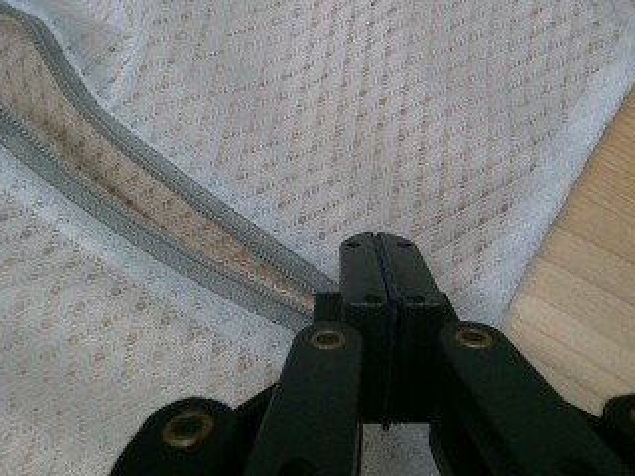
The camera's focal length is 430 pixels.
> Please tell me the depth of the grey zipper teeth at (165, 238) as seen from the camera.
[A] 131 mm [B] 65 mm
[A] 131 mm
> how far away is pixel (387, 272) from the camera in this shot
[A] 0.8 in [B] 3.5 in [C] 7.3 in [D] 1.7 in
[B] 3.5 in
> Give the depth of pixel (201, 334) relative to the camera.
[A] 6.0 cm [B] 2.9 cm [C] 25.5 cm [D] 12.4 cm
[D] 12.4 cm
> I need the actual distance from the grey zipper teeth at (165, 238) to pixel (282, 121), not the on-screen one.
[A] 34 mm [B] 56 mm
[B] 56 mm
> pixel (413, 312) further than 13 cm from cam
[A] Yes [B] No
[B] No
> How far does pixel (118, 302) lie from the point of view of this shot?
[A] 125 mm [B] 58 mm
[A] 125 mm
